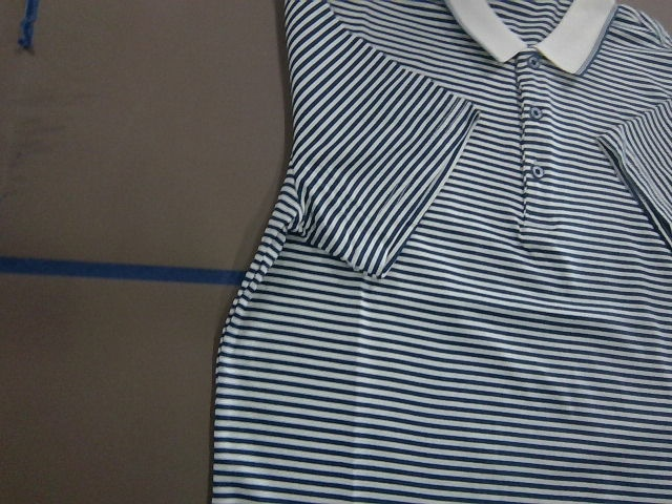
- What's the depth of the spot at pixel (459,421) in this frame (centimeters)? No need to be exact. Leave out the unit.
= 32
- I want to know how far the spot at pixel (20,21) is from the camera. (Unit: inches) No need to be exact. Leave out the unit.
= 13
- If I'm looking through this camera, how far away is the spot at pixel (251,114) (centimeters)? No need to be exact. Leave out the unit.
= 35
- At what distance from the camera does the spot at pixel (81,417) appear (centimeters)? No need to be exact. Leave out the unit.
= 28
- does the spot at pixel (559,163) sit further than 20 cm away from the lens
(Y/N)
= Y
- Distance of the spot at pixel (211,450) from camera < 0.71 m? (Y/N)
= Y
